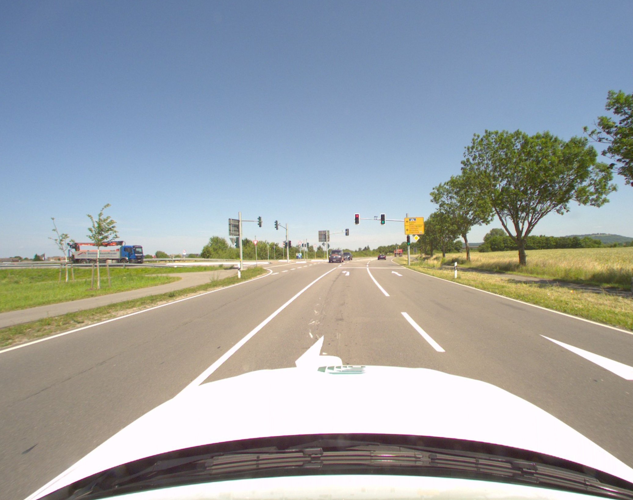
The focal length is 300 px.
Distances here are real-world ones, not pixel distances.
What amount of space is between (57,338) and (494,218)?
39.7 meters

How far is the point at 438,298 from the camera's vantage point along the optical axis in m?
9.67

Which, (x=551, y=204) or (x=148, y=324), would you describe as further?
(x=551, y=204)

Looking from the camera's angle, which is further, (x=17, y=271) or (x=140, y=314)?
(x=17, y=271)

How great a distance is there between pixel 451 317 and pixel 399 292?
4361 millimetres

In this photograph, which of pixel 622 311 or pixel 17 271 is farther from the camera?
pixel 17 271

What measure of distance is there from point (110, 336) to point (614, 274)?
2201 cm

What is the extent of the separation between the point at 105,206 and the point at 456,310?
1937 cm

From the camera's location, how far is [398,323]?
626cm

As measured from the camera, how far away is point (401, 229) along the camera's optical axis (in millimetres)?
34439

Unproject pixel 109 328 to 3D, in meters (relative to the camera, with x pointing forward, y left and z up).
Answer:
(6.69, 4.43, -1.68)

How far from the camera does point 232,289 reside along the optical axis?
13.3m

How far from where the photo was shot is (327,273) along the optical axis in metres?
22.4

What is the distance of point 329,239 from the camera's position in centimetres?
5977

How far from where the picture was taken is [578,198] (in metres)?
22.3

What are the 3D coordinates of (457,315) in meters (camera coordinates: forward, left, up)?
(6.84, -3.40, -1.55)

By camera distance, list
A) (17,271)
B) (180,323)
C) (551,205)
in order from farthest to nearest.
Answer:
(17,271) > (551,205) > (180,323)

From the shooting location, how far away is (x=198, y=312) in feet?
27.1

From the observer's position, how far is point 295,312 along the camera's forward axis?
7701mm

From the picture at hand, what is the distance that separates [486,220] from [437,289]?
33727 mm

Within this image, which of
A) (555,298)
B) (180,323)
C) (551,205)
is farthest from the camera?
(551,205)

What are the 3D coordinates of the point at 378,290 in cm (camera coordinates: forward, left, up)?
(1165, -253, -161)

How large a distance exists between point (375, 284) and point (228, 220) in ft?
70.7
